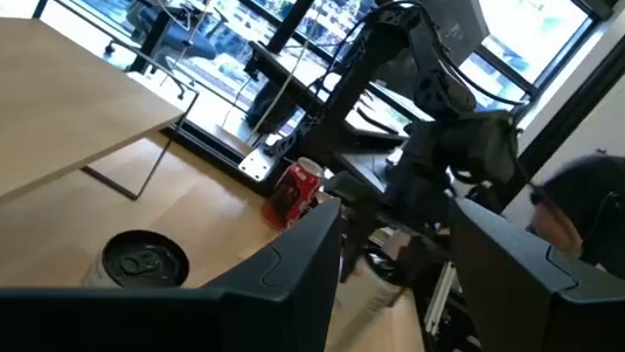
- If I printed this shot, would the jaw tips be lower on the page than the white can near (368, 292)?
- No.
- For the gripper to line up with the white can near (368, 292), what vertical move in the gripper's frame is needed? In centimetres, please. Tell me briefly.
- 22.9cm down in the wrist view.
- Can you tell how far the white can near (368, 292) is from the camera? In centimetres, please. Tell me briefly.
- Around 40.3cm.
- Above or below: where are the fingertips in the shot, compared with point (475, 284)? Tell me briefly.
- The fingertips appear above point (475, 284) in the shot.
